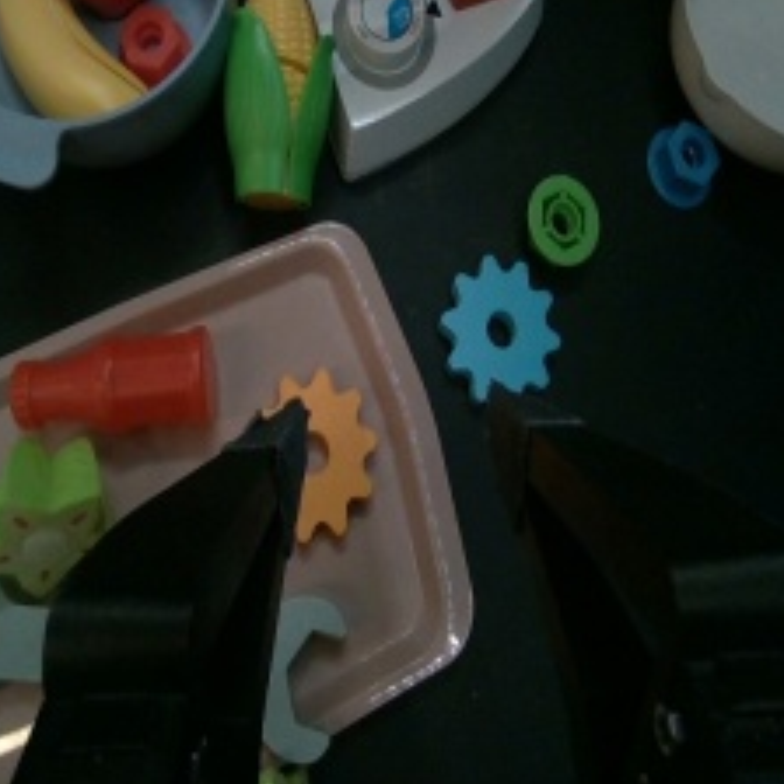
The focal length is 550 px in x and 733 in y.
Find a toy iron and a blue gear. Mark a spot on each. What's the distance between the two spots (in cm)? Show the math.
Toy iron: at (428, 33), depth ≈ 25.1 cm
Blue gear: at (498, 327), depth ≈ 25.3 cm
Offset across the image ≈ 10.6 cm
Depth offset = 25.3 - 25.1 = 0.2 cm
Total distance = sqrt(offset across the image^2 + depth offset^2) = sqrt(10.6^2 + 0.2^2) = 10.6 cm
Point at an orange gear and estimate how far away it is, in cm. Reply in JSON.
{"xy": [334, 460], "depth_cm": 22.6}
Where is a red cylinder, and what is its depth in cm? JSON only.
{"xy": [117, 383], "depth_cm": 20.9}
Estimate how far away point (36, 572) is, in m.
0.196
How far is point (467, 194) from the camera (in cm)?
26.5
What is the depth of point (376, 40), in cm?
24.0
